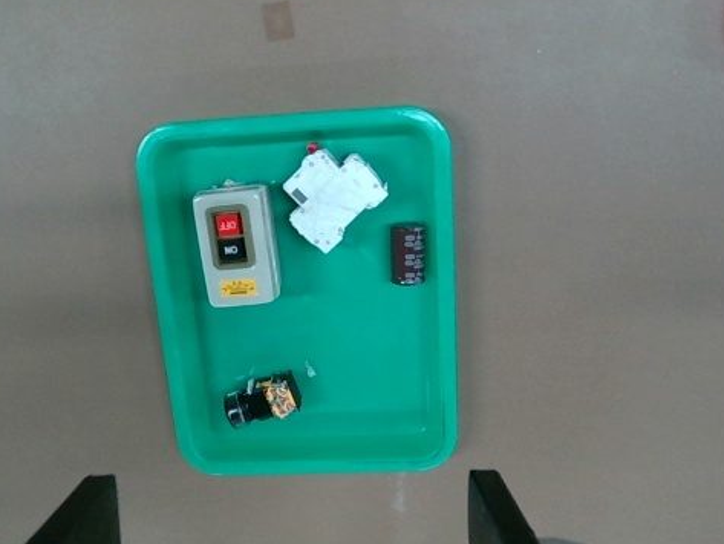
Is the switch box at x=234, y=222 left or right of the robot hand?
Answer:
Left, I think.
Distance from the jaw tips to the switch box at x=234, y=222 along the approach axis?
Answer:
The switch box at x=234, y=222 is 32.3 cm ahead.
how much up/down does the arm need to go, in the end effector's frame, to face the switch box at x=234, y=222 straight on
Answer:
Offset is 6.4 cm up.
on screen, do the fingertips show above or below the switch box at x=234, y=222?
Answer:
The fingertips appear below the switch box at x=234, y=222 in the camera image.
